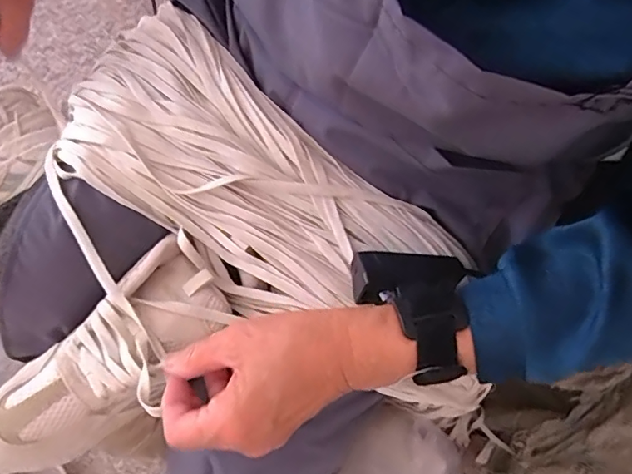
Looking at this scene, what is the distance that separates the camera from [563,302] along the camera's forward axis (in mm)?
271

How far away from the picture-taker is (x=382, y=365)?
0.910 ft

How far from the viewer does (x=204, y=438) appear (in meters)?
0.268

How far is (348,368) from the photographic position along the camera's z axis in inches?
11.01

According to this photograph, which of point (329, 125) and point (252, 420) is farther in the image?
point (329, 125)

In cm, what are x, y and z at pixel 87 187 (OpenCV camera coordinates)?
(-17.3, -3.8, 36.5)

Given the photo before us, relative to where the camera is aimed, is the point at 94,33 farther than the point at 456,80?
Yes

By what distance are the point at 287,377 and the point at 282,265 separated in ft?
0.361

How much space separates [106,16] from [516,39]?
905mm

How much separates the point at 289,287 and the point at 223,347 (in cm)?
8.6

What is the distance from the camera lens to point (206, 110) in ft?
1.208

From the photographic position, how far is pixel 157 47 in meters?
0.385

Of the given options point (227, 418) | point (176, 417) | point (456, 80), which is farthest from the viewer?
point (176, 417)

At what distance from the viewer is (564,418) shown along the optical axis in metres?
0.613

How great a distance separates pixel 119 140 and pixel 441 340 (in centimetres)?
26.8

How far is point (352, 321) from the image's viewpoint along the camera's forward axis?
27.8 centimetres

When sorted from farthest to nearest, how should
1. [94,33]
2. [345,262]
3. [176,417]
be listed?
[94,33]
[345,262]
[176,417]

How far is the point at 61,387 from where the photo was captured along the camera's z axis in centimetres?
32.8

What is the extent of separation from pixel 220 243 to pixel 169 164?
0.233ft

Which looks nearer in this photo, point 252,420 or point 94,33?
point 252,420

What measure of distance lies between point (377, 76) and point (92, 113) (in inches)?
9.27

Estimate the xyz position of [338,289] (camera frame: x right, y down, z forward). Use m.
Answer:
(0.015, 0.038, 0.351)

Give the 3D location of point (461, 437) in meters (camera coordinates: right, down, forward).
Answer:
(0.214, 0.295, 0.732)
